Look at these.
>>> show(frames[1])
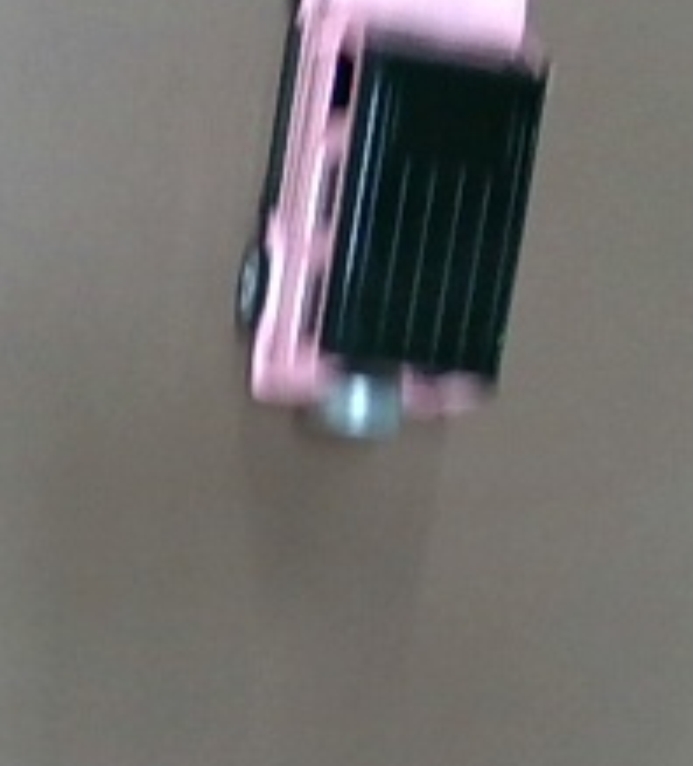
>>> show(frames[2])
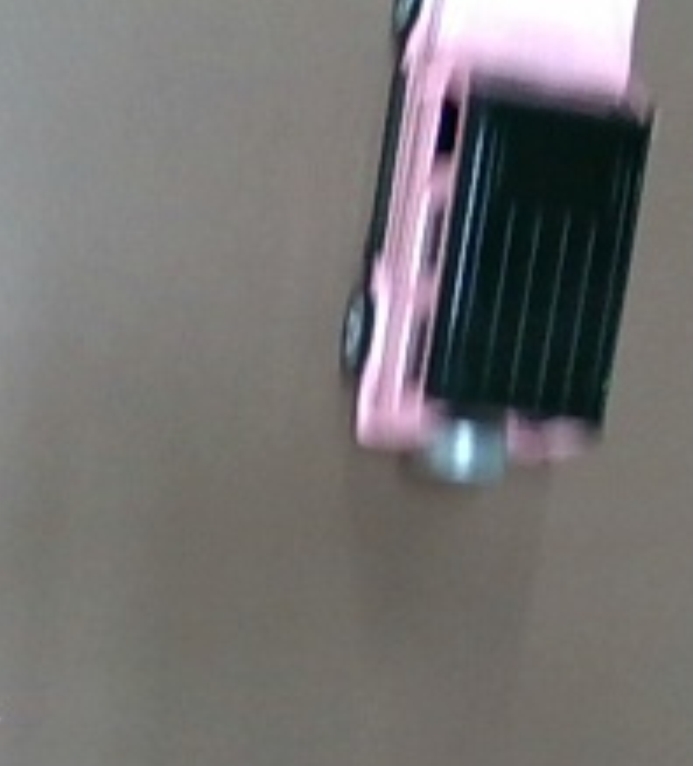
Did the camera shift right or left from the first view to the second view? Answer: left
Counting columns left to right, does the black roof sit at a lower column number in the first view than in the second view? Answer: yes
